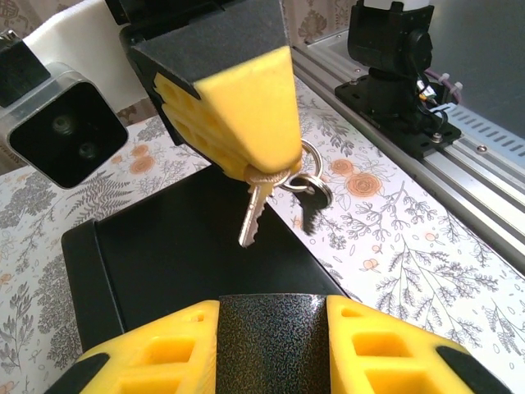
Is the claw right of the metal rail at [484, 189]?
no
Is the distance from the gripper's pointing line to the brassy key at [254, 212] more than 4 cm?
no
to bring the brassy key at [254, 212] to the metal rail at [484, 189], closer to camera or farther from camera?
farther
